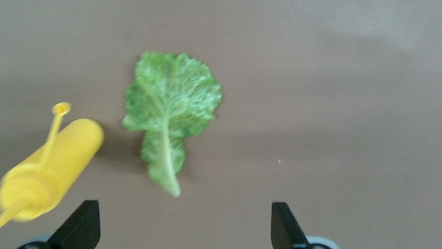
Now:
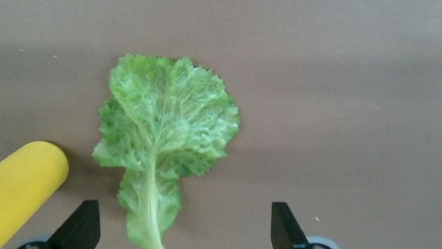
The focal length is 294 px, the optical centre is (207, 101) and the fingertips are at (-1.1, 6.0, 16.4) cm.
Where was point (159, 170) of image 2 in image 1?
[170, 131]
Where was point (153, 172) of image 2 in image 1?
[166, 132]
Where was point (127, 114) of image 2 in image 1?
[146, 93]
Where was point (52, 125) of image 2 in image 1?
[91, 106]
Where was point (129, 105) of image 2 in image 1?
[149, 86]
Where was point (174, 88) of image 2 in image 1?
[177, 73]
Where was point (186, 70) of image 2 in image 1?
[184, 61]
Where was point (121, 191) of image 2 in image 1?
[143, 148]
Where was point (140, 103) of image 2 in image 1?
[155, 84]
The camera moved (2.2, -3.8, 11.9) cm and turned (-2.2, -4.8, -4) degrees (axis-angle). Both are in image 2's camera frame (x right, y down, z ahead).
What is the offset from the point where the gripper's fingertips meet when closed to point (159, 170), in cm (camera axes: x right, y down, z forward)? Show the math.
Match in image 1: (170, 131)
Lens distortion: small
Without the rotation = (170, 131) rotated by (2.2, 4.8, 4) degrees = (193, 118)
Disparity in y = 118 - 170 = -52 px
Pixels from centre = 118 - 101 = 17 px
Depth = (focal length · move down - pixels from centre · move ahead) / disparity = (294 · (-3.8) - 17 · 11.9) / (-52) = (-1117.2 - 202.3) / (-52) = -1319.5 / (-52) = 25.4 cm
Right of the camera = (x - centre x) · depth / focal length = (159 - 207) · 25.4 / 294 = -4.1 cm
Down from the camera = (y - centre y) · depth / focal length = (170 - 101) · 25.4 / 294 = 6.0 cm
From the fingertips = (right, down, depth) - fingertips = (-4.1, 6.0, 25.4) - (-1.1, 6.0, 16.4) = (-3.0, 0.0, 9.0) cm
Would closing now pinch that exact spot? no
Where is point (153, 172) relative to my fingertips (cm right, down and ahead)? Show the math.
Match in image 1: (166, 132)
Lens distortion: small
Without the rotation = (166, 132) rotated by (2.2, 4.8, 4) degrees = (189, 118)
Disparity in y = 118 - 172 = -54 px
Pixels from centre = 118 - 101 = 17 px
Depth = (focal length · move down - pixels from centre · move ahead) / disparity = (294 · (-3.8) - 17 · 11.9) / (-54) = (-1117.2 - 202.3) / (-54) = -1319.5 / (-54) = 24.4 cm
Right of the camera = (x - centre x) · depth / focal length = (153 - 207) · 24.4 / 294 = -4.5 cm
Down from the camera = (y - centre y) · depth / focal length = (172 - 101) · 24.4 / 294 = 5.9 cm
From the fingertips = (right, down, depth) - fingertips = (-4.5, 5.9, 24.4) - (-1.1, 6.0, 16.4) = (-3.4, -0.1, 8.0) cm
Would closing now pinch that exact spot? no
